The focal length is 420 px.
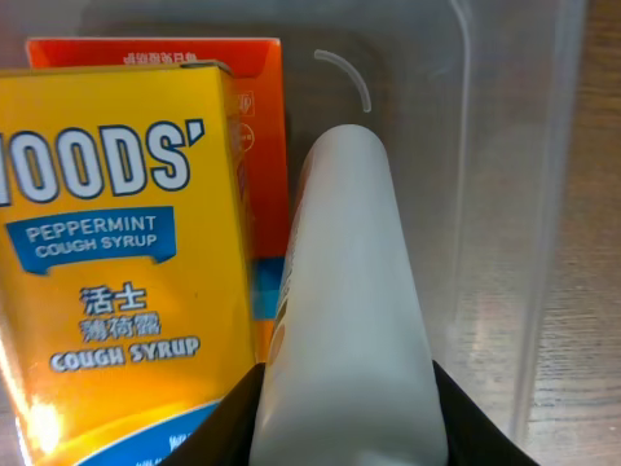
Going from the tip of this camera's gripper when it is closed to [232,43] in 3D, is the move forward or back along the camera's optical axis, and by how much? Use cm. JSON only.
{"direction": "forward", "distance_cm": 2.7}

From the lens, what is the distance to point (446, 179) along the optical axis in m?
0.185

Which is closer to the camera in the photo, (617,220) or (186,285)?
(186,285)

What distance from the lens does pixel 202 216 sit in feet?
0.296

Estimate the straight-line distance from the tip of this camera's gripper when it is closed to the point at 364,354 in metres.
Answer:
0.033

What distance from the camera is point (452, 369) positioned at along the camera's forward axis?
0.213m

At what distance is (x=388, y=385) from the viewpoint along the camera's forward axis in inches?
2.47

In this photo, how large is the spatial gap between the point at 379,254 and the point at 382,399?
0.032 meters

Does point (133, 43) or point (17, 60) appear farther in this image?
point (17, 60)

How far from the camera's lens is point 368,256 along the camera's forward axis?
84 mm

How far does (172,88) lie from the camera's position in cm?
8.3

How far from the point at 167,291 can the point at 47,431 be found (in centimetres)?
4.4

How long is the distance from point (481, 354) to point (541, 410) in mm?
59

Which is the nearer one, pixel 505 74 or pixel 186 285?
pixel 186 285

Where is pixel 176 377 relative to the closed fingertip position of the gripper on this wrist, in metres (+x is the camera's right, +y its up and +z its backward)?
(-0.039, 0.000, -0.005)

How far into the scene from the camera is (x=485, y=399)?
0.724 feet

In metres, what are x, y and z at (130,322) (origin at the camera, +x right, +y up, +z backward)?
(-0.039, -0.020, -0.095)

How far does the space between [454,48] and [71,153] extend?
150 millimetres

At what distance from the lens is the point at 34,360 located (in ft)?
0.317

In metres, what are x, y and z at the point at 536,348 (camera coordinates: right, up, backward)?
(0.122, -0.063, -0.216)

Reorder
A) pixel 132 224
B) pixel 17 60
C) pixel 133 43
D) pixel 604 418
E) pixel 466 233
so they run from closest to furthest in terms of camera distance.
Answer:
pixel 132 224
pixel 133 43
pixel 17 60
pixel 466 233
pixel 604 418

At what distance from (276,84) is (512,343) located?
17.8cm

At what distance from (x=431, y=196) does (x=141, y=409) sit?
0.140 metres

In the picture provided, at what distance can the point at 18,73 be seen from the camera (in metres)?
0.081

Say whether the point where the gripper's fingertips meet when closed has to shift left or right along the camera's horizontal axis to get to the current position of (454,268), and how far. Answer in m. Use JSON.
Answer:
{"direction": "right", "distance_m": 0.062}

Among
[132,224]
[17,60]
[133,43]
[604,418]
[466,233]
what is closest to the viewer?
[132,224]

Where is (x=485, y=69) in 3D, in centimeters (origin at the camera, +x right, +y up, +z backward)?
(7.6, 7.1, -17.4)
